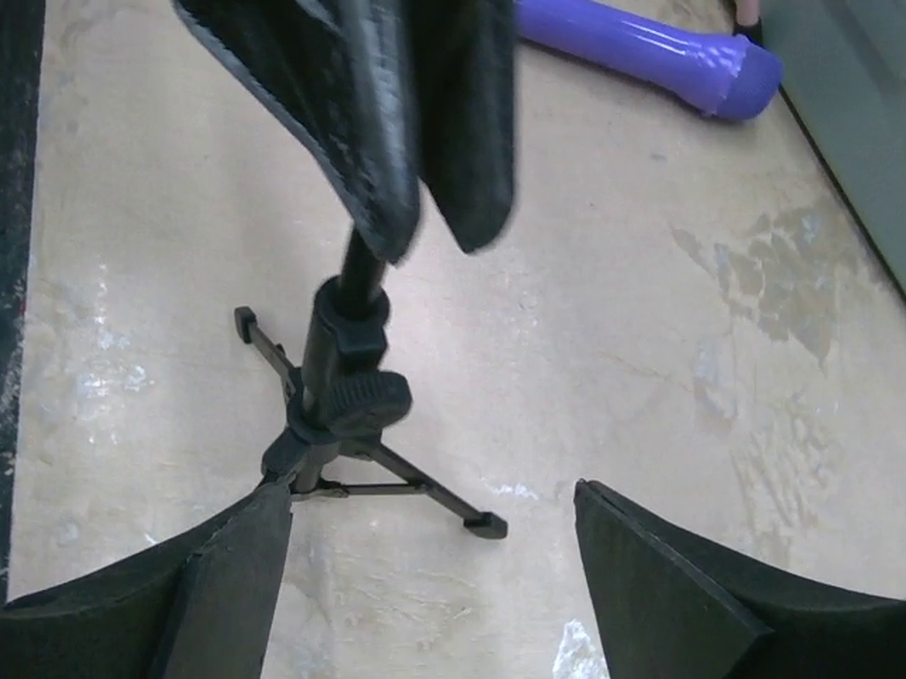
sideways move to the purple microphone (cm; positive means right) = +17.5
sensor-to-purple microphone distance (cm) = 38.0
